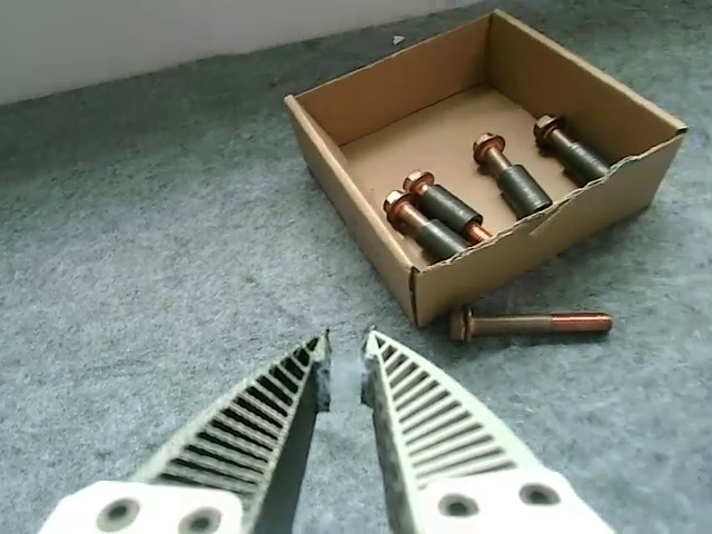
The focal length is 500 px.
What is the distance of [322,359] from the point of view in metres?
0.118

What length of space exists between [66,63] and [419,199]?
361mm

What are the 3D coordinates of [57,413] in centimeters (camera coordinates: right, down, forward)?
(-15.5, 7.6, 26.0)

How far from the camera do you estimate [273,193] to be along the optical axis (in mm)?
334

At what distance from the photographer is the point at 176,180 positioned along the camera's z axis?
1.171 ft

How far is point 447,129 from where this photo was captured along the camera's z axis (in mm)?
339

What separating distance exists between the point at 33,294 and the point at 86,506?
0.961 feet

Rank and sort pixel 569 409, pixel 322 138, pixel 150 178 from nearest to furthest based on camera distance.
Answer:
pixel 569 409, pixel 322 138, pixel 150 178

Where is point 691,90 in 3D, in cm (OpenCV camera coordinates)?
(21.9, -11.5, 32.8)

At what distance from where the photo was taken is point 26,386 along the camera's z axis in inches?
10.76

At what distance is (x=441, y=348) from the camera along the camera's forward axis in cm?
24.7

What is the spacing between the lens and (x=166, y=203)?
345 mm

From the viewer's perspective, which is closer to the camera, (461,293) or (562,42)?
(461,293)

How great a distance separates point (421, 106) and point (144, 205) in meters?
0.204

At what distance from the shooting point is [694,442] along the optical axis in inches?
8.07

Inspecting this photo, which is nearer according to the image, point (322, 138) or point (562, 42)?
point (322, 138)

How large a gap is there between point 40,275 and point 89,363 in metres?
0.087

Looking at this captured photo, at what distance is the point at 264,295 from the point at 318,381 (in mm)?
172

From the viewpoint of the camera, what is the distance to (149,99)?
1.398 feet

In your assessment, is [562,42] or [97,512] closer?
[97,512]

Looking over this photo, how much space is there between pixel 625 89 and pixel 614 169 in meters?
0.063

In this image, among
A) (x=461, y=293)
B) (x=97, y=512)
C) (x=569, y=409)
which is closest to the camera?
(x=97, y=512)

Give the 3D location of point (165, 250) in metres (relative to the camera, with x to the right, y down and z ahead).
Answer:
(-0.121, -0.010, 0.318)
